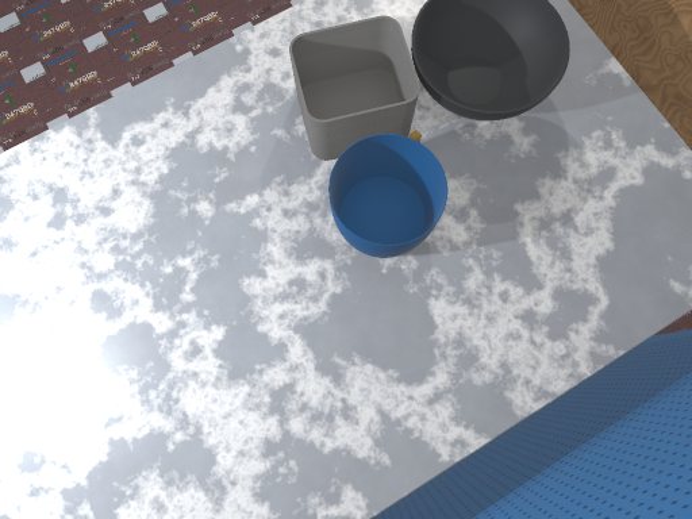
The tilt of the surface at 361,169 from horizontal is 80°.
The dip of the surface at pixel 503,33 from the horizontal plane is 45°.
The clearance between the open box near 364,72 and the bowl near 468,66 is 1.0 cm.
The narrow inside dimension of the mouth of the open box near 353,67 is 13.3 cm.
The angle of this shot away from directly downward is 14°.
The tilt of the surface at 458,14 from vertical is 35°.
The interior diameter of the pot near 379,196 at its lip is 15.0 cm.
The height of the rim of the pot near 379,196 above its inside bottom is 11.1 cm.
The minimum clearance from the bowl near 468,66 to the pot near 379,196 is 8.6 cm.
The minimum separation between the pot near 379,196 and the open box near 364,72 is 3.3 cm.
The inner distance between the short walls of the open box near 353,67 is 15.2 cm.
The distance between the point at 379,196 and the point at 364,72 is 21.5 cm.
